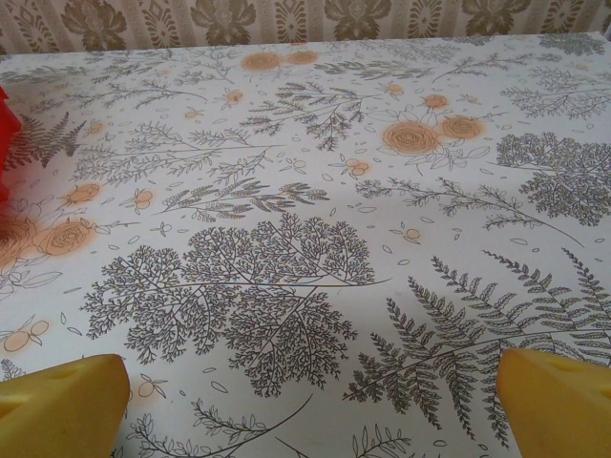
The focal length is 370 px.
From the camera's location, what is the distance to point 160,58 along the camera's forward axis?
386mm

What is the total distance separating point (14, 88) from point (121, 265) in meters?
0.281

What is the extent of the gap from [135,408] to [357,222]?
5.83 inches

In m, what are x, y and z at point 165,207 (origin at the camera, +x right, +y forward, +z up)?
(-0.093, 0.242, 0.014)

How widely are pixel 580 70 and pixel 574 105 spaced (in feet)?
0.205

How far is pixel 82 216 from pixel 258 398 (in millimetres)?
169

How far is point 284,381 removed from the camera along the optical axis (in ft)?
0.546

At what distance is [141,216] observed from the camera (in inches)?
9.36

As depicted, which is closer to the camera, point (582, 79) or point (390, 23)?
point (582, 79)

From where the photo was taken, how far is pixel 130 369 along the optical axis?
0.173m

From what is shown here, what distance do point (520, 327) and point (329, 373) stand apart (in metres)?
0.094

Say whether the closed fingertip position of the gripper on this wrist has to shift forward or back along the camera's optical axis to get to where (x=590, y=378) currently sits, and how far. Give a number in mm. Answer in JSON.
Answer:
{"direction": "back", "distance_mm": 21}

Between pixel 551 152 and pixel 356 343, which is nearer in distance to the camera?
pixel 356 343

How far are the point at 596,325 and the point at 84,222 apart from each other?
0.291 m

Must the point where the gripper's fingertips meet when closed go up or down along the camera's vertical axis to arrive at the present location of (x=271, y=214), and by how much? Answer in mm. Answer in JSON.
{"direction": "up", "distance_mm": 45}

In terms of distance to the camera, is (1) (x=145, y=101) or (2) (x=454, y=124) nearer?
(2) (x=454, y=124)

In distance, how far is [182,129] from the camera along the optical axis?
0.979 ft

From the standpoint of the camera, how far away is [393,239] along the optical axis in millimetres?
215

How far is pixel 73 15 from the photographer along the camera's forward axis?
0.395 meters

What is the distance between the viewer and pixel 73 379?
0.249 feet

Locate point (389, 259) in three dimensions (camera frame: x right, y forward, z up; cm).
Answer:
(4.5, 20.6, -1.7)

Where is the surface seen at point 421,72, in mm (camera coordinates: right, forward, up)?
(103, 337, 142)

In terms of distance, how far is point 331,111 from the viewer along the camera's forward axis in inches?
11.96

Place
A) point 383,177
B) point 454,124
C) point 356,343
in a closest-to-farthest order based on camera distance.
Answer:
point 356,343
point 383,177
point 454,124

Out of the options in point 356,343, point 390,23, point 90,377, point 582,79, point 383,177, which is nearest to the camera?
point 90,377

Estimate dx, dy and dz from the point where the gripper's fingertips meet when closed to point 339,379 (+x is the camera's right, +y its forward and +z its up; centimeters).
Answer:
(1.3, 7.2, -3.2)

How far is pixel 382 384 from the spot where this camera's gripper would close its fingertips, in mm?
83
